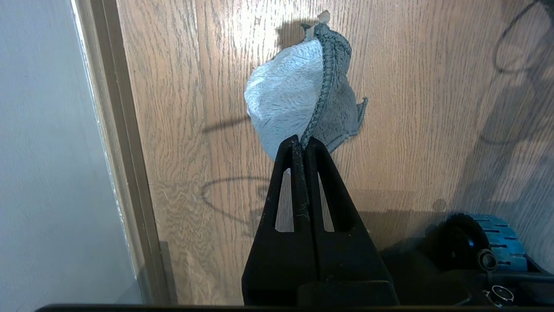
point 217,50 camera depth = 447 mm.
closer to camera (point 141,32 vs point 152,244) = Point 141,32.
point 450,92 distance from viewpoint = 459 mm.
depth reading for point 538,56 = 431 mm.
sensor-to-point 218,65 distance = 457 mm.
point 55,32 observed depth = 341 mm.
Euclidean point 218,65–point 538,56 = 497 mm.
